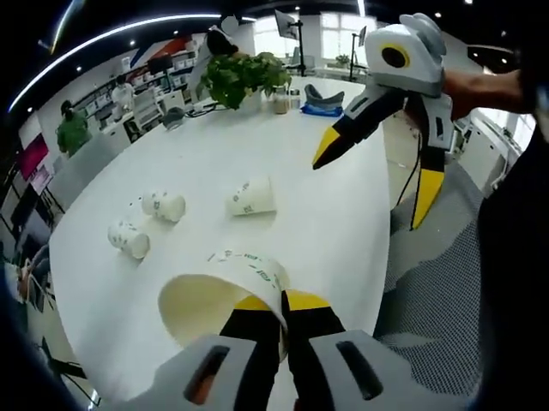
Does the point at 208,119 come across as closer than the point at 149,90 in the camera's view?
Yes

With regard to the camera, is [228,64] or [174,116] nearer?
[228,64]

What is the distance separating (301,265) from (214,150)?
0.439m

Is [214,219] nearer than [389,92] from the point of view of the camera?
No

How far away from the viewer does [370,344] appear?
4.6cm

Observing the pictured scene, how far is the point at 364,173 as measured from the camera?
407mm

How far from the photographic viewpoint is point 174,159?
1.715ft

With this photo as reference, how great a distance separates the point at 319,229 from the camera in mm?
310

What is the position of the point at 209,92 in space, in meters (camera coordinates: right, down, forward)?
(-0.297, -0.489, 0.630)

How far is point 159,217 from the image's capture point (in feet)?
1.151

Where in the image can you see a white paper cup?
(225, 295)

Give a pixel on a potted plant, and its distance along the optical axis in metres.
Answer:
(244, 75), 0.550 metres

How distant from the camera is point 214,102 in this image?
0.968 metres

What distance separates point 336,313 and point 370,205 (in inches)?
8.85

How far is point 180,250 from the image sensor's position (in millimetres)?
293

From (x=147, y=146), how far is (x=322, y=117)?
0.789m

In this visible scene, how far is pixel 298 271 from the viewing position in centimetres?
26.1

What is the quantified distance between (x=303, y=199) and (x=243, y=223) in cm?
12.6

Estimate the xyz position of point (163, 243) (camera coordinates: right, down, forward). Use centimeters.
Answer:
(-23.0, 7.6, 30.4)
